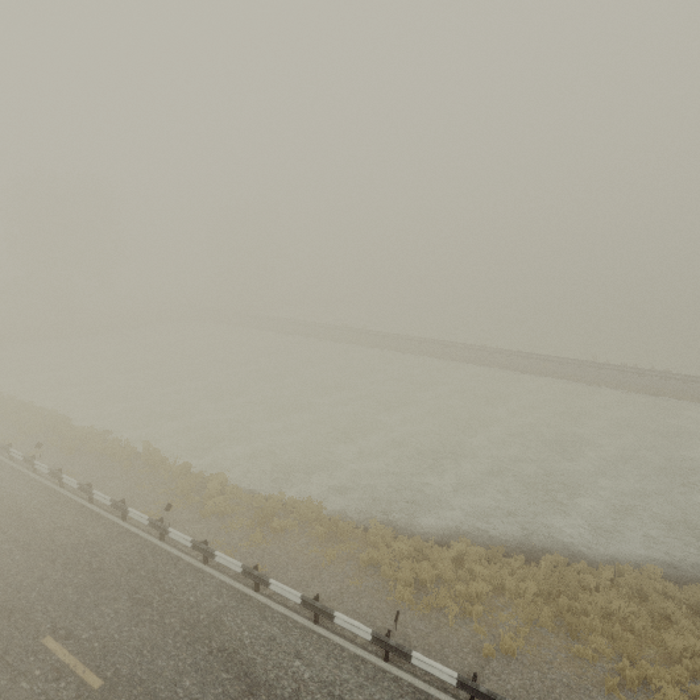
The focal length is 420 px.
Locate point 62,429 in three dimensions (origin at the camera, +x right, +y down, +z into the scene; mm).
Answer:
(-14325, 3913, 21432)

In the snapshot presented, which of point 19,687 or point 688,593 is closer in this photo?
point 19,687

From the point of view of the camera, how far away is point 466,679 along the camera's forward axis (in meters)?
8.95

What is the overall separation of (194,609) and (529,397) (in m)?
26.0

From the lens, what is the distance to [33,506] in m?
15.5

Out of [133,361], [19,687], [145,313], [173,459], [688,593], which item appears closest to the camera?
[19,687]

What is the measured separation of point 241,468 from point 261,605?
8.66 metres

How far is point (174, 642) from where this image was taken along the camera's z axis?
10454 millimetres

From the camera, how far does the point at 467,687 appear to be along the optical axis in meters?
8.98

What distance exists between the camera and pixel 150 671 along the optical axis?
9.75 m

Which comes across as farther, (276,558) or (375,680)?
(276,558)

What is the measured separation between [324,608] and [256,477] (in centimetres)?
911

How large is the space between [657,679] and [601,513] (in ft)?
26.9

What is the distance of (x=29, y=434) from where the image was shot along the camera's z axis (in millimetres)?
21563

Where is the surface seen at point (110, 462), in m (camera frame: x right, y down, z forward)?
(-10.65, 4.95, 19.12)

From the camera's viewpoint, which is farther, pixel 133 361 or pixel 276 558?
pixel 133 361

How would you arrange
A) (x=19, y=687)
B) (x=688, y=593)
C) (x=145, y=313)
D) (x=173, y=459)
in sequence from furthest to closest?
(x=145, y=313), (x=173, y=459), (x=688, y=593), (x=19, y=687)

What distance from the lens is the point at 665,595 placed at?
41.4 ft

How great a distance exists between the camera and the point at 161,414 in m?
25.8
